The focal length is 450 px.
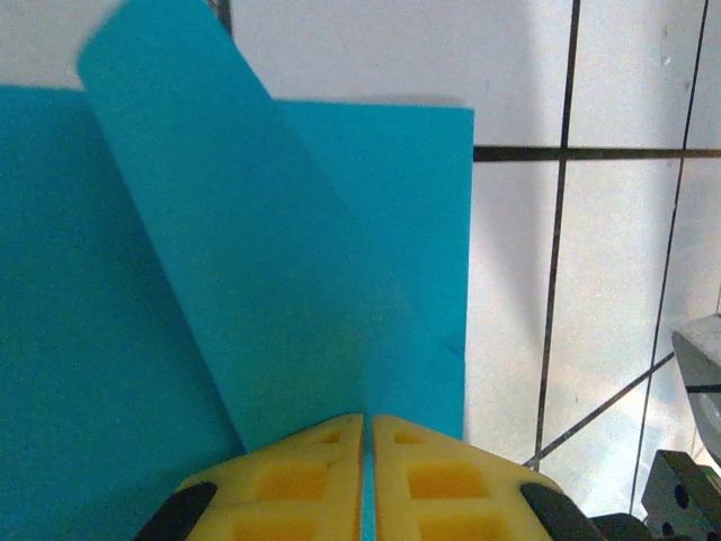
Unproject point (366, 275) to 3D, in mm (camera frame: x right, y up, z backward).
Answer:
(2, 0, -83)

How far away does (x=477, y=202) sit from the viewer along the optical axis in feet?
0.35

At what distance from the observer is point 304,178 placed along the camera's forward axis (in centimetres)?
7.3

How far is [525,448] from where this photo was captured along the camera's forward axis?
0.475 ft

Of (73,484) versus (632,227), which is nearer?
(73,484)

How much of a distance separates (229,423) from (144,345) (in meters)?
0.02

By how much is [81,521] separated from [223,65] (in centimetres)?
6.8

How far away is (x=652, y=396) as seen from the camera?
219 mm

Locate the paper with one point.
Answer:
(260, 283)

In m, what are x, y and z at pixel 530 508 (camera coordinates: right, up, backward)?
(0.023, -0.031, -0.058)

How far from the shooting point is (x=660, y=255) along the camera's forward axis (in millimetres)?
191

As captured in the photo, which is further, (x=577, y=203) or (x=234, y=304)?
(x=577, y=203)

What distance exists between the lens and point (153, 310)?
63mm

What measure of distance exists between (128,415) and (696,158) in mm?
240

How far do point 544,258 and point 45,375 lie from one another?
4.79 inches

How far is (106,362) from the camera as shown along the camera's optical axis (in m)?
0.06

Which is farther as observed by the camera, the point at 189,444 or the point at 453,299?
the point at 453,299

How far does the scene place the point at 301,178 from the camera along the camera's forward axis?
0.238ft
